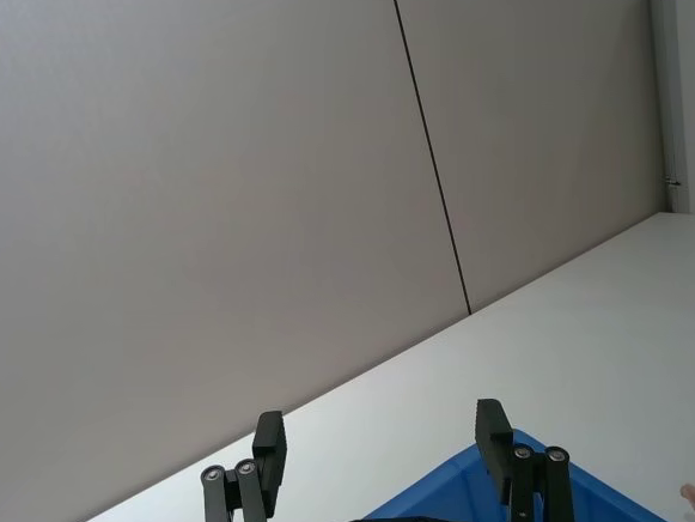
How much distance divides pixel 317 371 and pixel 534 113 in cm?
44.7

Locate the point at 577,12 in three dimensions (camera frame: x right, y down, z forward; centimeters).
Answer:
(31.6, -34.1, 63.7)

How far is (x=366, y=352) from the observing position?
57.9 cm

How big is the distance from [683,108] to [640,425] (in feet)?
1.676

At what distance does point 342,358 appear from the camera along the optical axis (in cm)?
56.5

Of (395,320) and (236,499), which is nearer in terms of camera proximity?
(236,499)

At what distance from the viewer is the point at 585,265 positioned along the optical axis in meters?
0.675

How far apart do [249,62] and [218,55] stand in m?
0.031

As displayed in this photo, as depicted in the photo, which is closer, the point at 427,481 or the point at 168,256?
the point at 427,481

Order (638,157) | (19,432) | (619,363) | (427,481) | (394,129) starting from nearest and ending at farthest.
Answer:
(427,481), (19,432), (619,363), (394,129), (638,157)

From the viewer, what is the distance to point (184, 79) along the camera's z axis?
457mm

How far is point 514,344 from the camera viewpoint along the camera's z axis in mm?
547

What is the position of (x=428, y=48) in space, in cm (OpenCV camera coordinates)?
(9.8, -25.4, 56.1)

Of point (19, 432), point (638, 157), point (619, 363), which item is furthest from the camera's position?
point (638, 157)

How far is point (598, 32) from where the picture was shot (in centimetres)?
65.8

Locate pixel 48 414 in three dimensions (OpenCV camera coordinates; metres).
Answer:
(-0.273, 0.140, 0.430)

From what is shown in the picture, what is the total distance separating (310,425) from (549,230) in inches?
17.27

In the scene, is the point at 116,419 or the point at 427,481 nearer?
the point at 427,481

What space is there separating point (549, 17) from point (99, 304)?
0.647 metres

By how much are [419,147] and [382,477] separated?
37.2cm

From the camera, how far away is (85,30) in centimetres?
41.7

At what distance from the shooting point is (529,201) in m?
0.657

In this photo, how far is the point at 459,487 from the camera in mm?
288
